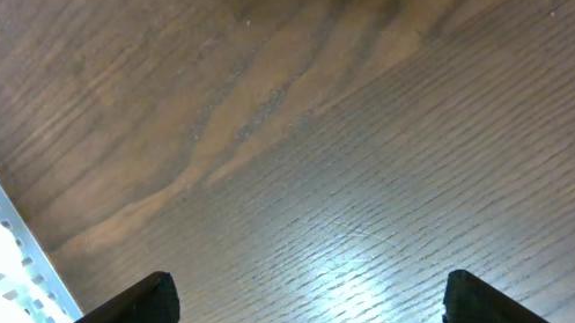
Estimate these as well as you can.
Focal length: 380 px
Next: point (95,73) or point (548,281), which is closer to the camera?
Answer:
point (548,281)
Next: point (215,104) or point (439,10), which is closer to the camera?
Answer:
point (439,10)
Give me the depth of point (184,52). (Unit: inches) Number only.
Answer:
8.3
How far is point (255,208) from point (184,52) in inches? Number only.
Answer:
3.8
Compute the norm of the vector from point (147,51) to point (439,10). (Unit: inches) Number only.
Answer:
6.2
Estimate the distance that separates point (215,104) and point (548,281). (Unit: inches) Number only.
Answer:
8.0
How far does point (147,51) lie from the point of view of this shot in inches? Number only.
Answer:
8.5
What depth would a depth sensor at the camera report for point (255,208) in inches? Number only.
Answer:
8.7
